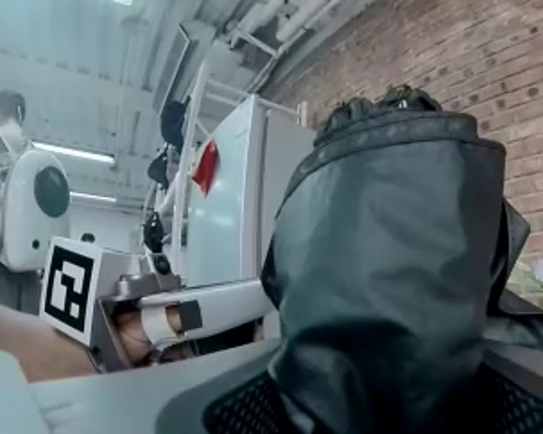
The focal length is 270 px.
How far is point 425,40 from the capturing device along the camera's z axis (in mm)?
920

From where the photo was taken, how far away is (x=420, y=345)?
0.062 metres

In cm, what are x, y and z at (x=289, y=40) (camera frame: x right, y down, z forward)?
(4.3, -116.9, 166.8)

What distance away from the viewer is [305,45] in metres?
1.852

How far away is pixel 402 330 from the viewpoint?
6.4 centimetres

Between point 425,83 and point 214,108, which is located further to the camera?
point 214,108

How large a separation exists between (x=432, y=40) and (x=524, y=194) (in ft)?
2.615

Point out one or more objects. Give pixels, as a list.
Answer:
- umbrella [386,300]

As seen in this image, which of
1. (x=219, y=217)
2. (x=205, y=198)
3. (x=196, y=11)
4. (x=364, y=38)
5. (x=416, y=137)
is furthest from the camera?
(x=196, y=11)

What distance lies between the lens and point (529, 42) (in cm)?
51.5

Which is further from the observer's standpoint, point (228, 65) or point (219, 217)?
point (228, 65)

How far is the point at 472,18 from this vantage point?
28.23 inches

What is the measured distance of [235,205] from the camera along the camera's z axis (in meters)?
0.722

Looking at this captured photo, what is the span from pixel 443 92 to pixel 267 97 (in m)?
1.739

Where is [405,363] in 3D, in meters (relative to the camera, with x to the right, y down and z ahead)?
(0.035, 0.043, 0.065)

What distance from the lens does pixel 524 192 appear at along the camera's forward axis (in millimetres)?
541

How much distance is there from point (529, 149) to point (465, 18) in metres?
0.661

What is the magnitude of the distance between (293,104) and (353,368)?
2.010 meters
